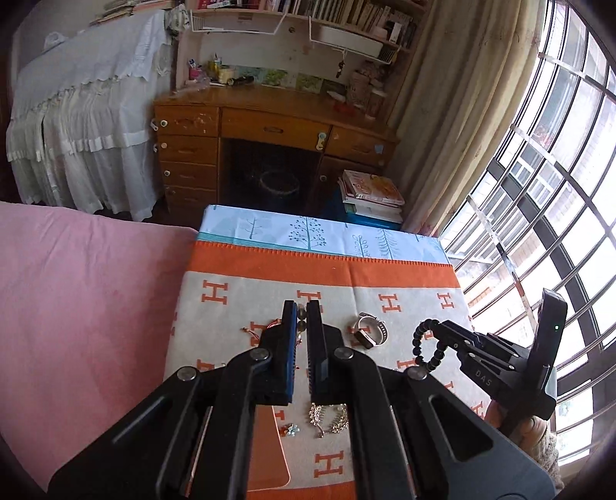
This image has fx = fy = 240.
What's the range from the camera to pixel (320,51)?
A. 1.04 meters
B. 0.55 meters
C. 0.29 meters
A
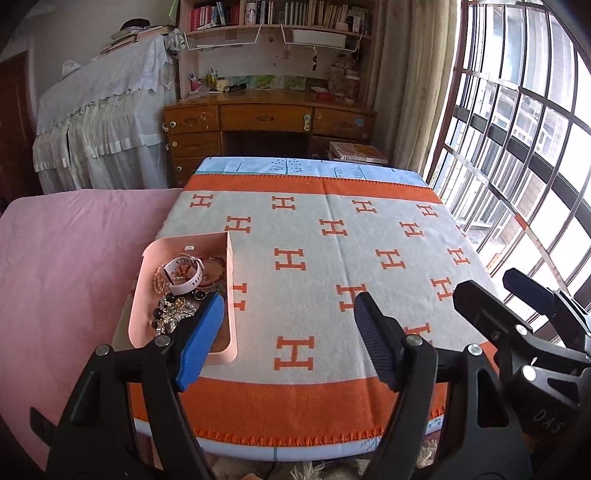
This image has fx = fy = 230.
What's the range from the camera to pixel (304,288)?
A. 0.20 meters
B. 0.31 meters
B
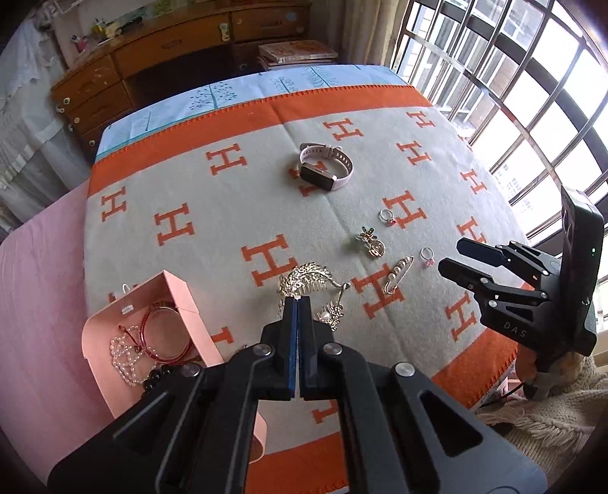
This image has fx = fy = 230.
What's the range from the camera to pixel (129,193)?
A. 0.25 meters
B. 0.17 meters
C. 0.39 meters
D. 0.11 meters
A
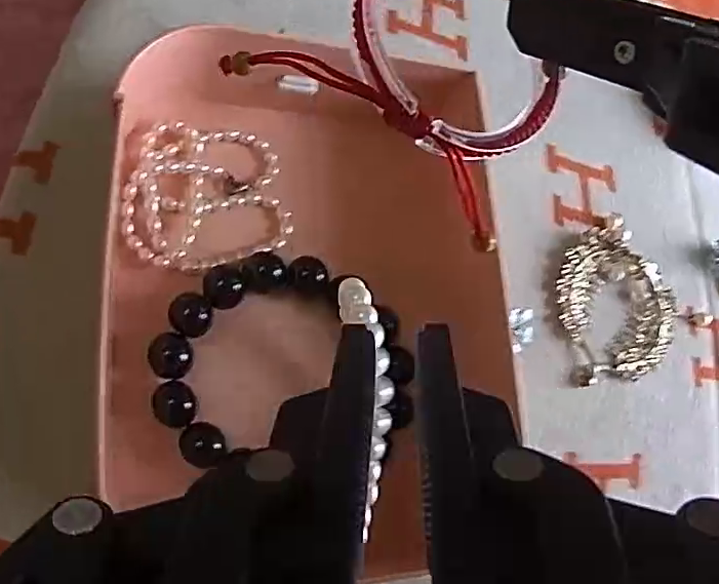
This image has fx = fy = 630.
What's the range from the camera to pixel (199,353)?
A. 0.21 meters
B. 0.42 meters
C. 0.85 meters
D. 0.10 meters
A
